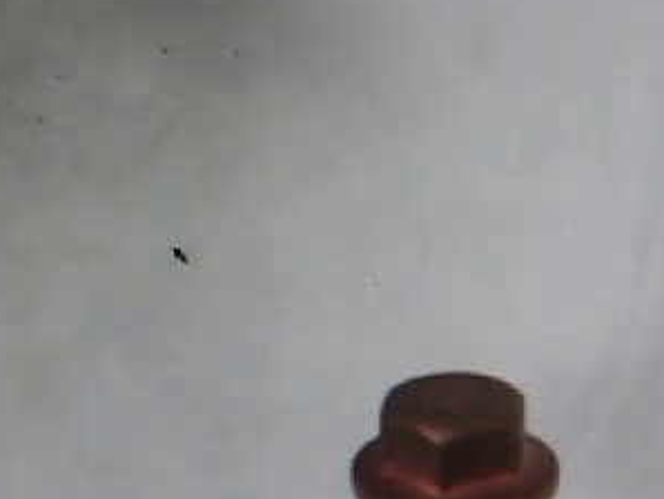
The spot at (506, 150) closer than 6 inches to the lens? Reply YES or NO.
NO.
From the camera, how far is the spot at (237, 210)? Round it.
About 9 inches.
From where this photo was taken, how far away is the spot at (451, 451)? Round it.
About 4 inches.
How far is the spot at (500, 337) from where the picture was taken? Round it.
About 8 inches.
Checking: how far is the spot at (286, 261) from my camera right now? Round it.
About 9 inches.
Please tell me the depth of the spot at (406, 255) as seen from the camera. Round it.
About 9 inches.
